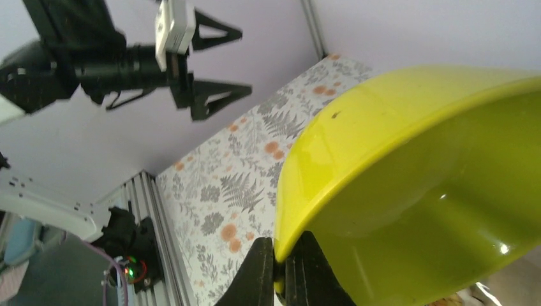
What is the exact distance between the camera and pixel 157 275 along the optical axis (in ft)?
1.997

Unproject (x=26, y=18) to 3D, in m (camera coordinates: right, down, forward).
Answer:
(-0.508, -0.283, 0.563)

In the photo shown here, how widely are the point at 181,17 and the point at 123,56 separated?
0.103 meters

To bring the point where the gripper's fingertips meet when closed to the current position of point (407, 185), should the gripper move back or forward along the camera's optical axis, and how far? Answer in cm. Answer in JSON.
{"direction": "forward", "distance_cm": 4.3}

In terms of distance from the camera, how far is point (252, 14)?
792mm

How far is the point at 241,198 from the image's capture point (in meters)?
0.669

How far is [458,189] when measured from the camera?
0.446ft

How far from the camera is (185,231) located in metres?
0.673

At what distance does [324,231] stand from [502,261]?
0.080m

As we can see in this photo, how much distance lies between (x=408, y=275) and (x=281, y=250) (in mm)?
93

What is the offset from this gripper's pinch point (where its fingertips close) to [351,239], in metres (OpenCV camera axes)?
(0.039, 0.009, 0.046)

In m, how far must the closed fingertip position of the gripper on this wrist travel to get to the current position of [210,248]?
0.564

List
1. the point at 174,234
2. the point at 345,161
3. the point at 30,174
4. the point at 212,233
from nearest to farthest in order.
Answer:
the point at 345,161 < the point at 212,233 < the point at 174,234 < the point at 30,174

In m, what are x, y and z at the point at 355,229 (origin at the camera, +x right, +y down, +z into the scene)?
(0.043, 0.038, 0.141)

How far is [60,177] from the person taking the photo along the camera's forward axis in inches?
31.12

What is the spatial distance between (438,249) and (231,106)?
2.701 ft

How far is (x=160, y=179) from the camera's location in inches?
33.12

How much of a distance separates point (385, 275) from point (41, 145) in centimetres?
89.5

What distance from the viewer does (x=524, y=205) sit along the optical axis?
11.7cm

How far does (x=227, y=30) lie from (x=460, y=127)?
345 millimetres

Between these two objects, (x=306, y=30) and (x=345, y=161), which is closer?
(x=345, y=161)

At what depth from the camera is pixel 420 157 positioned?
131 millimetres

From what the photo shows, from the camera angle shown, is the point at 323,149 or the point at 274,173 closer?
the point at 323,149

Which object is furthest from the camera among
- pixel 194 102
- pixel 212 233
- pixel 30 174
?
pixel 30 174

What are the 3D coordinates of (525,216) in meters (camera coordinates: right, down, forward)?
(0.110, 0.027, 0.118)

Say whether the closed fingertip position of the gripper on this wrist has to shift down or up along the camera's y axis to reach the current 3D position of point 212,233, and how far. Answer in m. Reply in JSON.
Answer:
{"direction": "down", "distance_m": 0.148}
